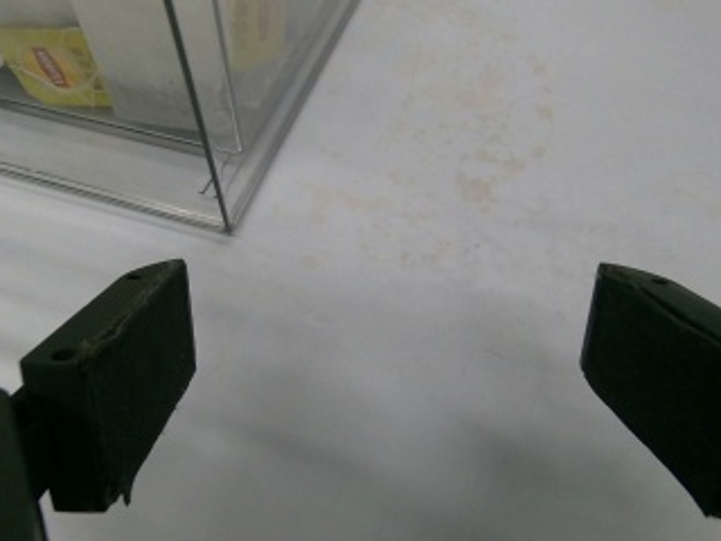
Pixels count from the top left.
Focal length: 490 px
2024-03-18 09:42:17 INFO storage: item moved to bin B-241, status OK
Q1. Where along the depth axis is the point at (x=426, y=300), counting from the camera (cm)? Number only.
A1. 13.9

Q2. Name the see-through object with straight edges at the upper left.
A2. A clear box or case

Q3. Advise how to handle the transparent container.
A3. Grip it gently by its sides and keep it level, as its clear walls may crack or scratch.

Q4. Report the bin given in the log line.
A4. B-241

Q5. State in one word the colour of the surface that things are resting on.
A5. White

